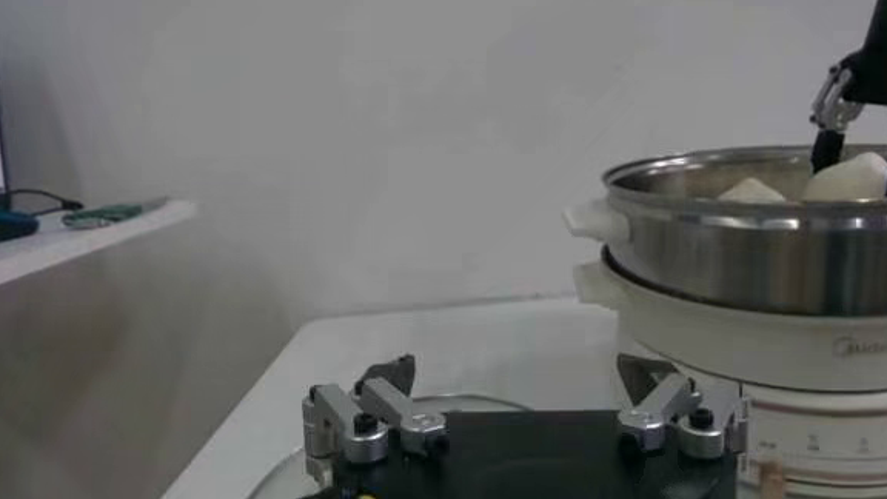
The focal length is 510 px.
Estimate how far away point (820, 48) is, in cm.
68.1
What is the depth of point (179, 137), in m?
0.711
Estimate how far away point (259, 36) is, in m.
0.678
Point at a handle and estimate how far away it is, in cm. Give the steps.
Position in the image: (595, 221)
Endpoints: (564, 221), (627, 221)
Apparent size = 627 − 564 = 63 px
Actual size ≈ 5.3 cm
Distance from the camera = focal length × actual size ÷ apparent size = 510 × 5.3 ÷ 63 = 42.9 cm
